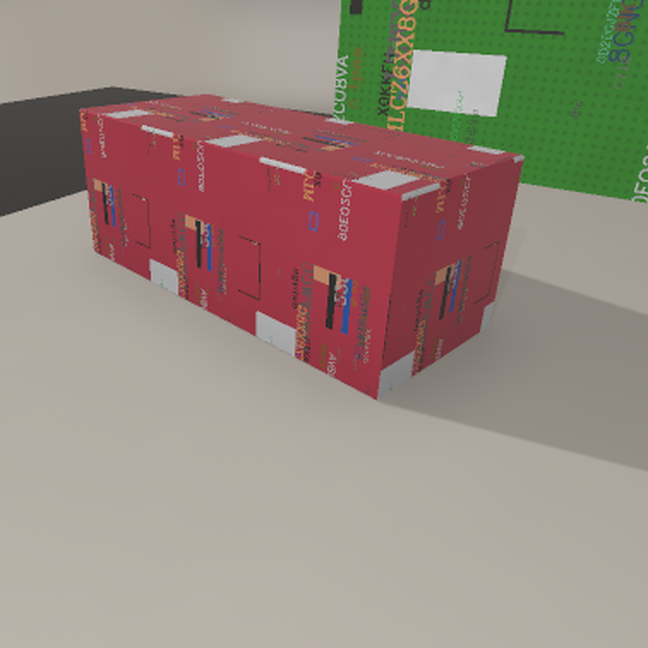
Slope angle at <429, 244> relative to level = 90°
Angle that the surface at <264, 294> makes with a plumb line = 0°
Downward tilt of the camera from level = 28°
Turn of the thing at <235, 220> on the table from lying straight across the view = 41°
